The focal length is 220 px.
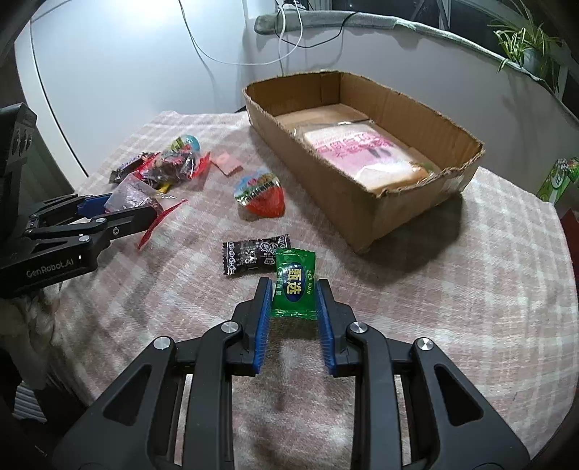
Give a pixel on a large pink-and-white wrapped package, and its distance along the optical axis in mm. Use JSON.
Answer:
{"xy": [358, 154], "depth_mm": 161}

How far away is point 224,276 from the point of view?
0.511 ft

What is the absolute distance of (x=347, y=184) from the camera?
12.2 cm

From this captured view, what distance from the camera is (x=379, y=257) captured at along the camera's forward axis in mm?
158

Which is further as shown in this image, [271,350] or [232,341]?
[271,350]

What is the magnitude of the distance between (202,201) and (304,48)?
2.000ft

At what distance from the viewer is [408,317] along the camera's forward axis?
126 millimetres

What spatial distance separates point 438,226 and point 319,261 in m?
0.115

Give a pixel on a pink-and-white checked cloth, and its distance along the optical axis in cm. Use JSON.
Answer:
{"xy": [470, 307], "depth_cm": 12.1}

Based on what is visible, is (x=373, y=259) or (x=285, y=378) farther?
(x=373, y=259)

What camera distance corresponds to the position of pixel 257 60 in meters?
0.594

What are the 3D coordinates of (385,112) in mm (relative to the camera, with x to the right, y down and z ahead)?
(127, -155, 251)

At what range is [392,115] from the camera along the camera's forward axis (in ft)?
0.798

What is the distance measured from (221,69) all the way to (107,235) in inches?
24.57

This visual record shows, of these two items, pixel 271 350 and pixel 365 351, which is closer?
pixel 365 351

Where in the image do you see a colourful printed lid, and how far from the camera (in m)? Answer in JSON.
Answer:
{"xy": [261, 195], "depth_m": 0.184}

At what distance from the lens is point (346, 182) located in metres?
0.121

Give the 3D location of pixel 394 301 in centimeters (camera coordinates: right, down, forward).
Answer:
(7.1, 5.0, 13.5)

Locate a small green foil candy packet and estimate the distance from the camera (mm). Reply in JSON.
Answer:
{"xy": [294, 284], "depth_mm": 121}

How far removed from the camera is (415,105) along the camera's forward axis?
204 mm

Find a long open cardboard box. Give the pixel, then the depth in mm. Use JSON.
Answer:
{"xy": [366, 202], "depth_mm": 117}

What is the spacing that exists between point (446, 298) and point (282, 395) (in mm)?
131
